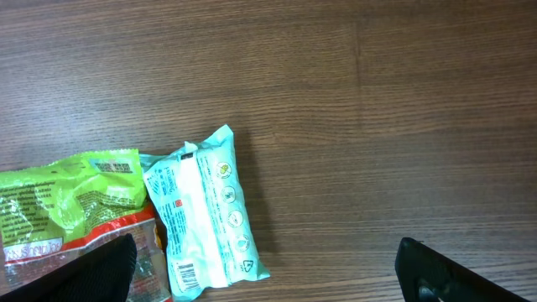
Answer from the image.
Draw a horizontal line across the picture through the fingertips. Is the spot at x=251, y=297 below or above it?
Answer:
Below
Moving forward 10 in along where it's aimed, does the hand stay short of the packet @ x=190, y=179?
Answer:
No
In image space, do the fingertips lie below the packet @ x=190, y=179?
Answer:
Yes
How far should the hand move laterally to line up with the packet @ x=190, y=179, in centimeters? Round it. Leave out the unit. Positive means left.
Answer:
6
